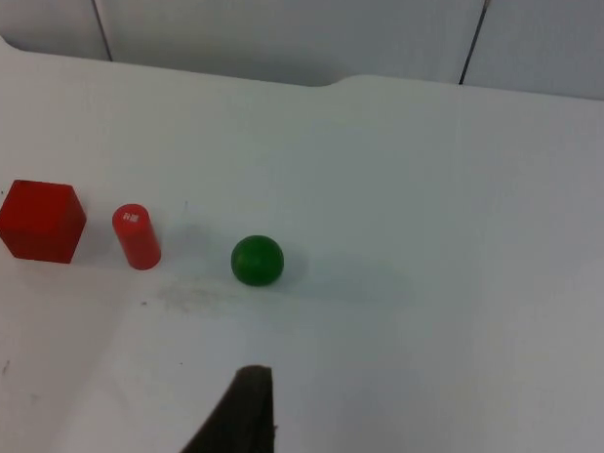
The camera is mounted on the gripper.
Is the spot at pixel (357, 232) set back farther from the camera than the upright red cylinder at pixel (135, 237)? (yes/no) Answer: Yes.
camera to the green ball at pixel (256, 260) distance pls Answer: 0.486m.
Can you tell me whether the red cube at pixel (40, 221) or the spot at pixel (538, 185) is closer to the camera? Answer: The red cube at pixel (40, 221).
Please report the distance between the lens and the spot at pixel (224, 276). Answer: 0.516m.
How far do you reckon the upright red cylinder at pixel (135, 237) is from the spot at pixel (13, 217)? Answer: 0.102m.
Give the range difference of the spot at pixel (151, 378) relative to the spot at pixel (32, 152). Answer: -0.128m.
